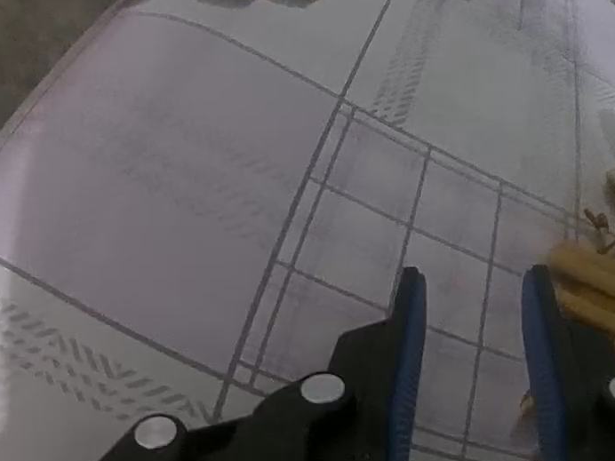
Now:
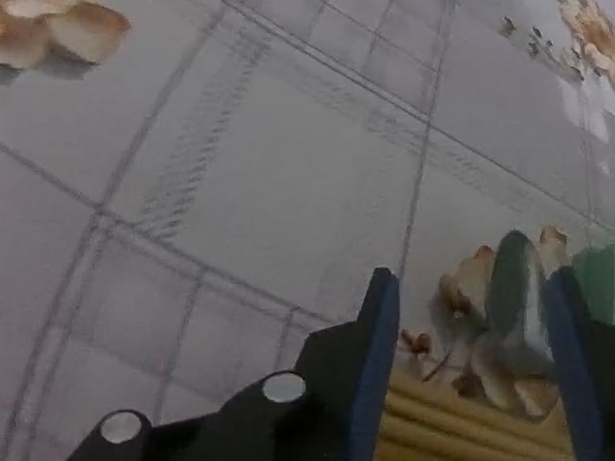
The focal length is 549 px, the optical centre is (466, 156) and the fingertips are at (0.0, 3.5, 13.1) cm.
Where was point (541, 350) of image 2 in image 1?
out of view
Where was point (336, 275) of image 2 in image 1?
[531, 164]
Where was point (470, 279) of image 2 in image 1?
out of view
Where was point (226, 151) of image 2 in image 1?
[433, 67]
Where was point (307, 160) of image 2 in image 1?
[493, 79]
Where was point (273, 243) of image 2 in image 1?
[480, 135]
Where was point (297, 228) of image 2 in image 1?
[496, 126]
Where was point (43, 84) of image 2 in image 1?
[275, 9]
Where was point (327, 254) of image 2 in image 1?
[522, 148]
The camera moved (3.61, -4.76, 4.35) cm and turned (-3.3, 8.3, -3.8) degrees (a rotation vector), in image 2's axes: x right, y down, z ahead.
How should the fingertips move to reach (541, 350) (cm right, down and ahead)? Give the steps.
Match in image 1: out of view, so can't triangulate
Depth by eye ≈ 18.5 cm
Right of the camera ≈ 2.7 cm
Down from the camera ≈ 6.9 cm
From the fingertips = (right, down, depth) - fingertips = (2.7, 6.9, 18.5) - (0.0, 3.5, 13.1) = (2.7, 3.4, 5.4) cm
Between the fingers? no
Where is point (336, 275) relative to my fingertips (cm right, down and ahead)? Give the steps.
Match in image 1: (531, 164)
Lens distortion: small
Without the rotation = (531, 164) rotated by (3.3, -8.3, 3.8) degrees = (452, 134)
Shift in y = 134 - 275 = -141 px
Pixels from centre = 134 - 156 = -22 px
Depth = (focal length * move down - pixels from centre * move ahead) / shift = (549 * (-4.76) - (-22) * 4.35) / (-141) = (-2613.24 - (-95.7)) / (-141) = -2517.54 / (-141) = 17.9 cm
Right of the camera ≈ -4.4 cm
Down from the camera ≈ 4.0 cm
From the fingertips = (right, down, depth) - fingertips = (-4.4, 4.0, 17.9) - (0.0, 3.5, 13.1) = (-4.4, 0.5, 4.8) cm
Between the fingers? no
